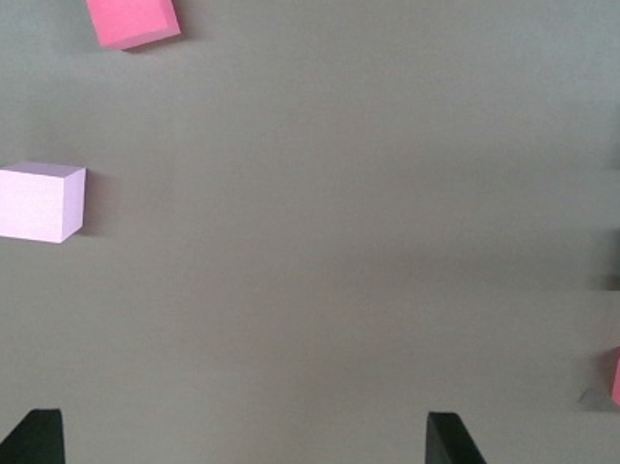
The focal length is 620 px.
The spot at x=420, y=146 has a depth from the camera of 59 centimetres.
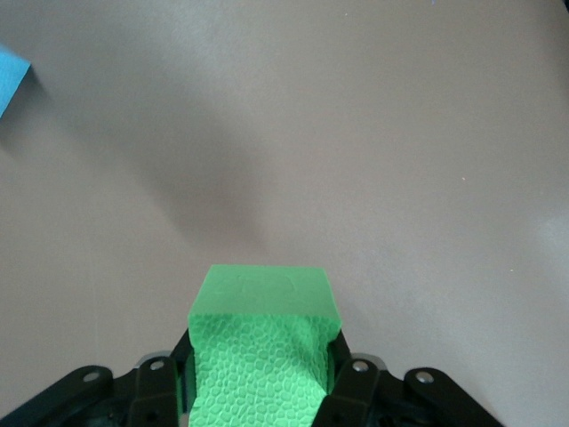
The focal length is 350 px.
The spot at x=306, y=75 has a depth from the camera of 28 centimetres.
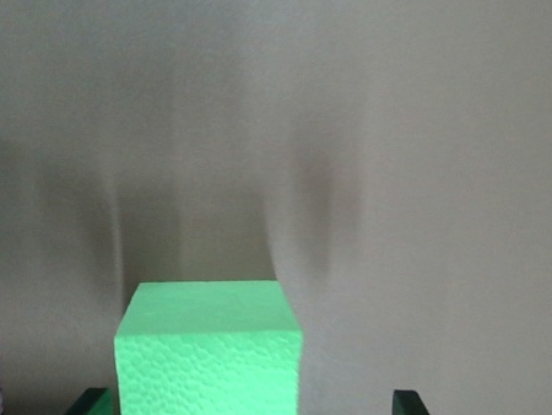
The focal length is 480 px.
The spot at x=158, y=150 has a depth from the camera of 20 centimetres.
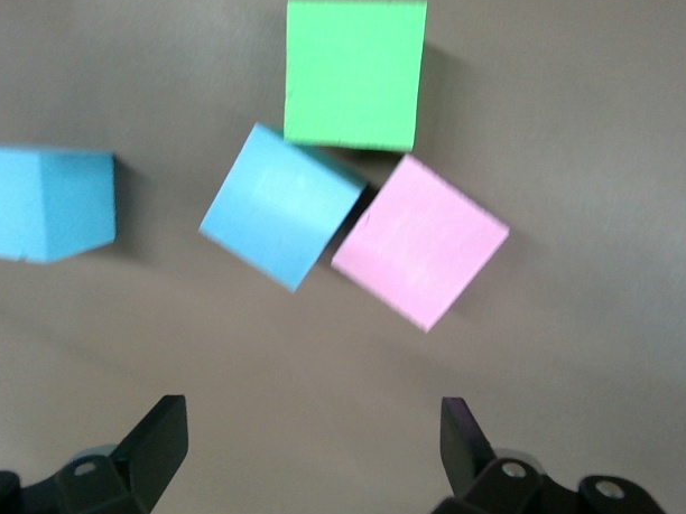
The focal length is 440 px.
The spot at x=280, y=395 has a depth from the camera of 31 centimetres.
